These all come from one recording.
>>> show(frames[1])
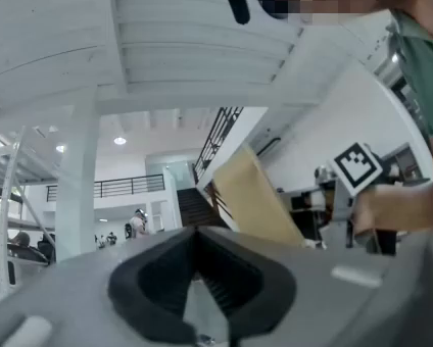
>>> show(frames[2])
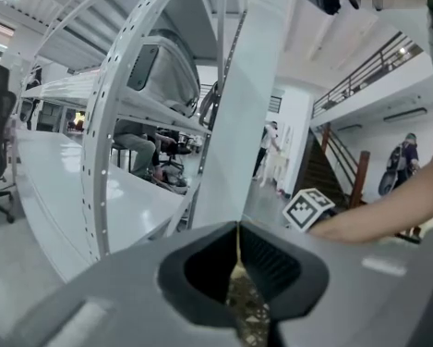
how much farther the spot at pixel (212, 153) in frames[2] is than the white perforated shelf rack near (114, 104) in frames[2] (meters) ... 0.40
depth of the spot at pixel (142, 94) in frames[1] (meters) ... 1.42
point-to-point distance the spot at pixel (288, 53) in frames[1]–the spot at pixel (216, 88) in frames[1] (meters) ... 1.11
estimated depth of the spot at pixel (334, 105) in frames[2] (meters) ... 3.55
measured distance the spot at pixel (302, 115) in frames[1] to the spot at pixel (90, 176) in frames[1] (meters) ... 3.96
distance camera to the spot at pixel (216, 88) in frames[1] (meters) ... 1.77
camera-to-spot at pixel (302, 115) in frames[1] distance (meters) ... 3.20
